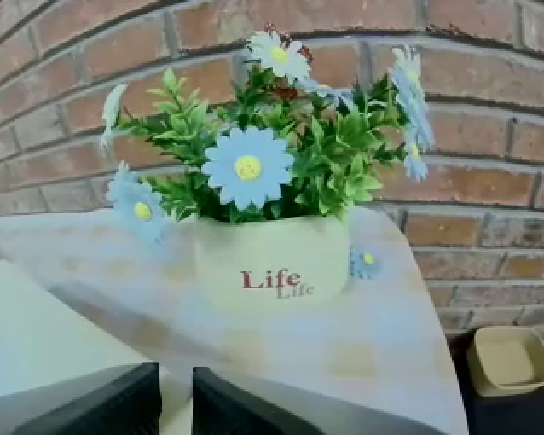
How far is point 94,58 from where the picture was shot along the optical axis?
228mm

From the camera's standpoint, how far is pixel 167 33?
8.78 inches

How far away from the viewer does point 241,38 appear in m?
0.23

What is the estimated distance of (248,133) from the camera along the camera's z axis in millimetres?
110

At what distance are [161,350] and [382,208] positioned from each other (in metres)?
0.28

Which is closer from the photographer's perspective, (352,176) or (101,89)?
(352,176)

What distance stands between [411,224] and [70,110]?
18.18 inches

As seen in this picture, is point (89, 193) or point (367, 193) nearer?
point (367, 193)

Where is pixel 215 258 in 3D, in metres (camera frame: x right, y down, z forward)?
(-0.037, 0.028, 0.170)

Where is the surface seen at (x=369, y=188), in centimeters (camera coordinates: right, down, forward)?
(4.7, -1.4, 13.0)

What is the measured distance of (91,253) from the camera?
259 millimetres

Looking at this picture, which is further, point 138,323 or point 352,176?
point 138,323

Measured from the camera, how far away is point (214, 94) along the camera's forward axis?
0.847 ft

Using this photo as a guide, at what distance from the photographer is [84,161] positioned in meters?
0.30

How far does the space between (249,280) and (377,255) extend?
136 millimetres

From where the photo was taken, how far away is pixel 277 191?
107 mm

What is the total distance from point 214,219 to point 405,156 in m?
0.12

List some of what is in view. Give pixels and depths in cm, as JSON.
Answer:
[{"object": "flower pot", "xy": [272, 263], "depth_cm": 16.8}]
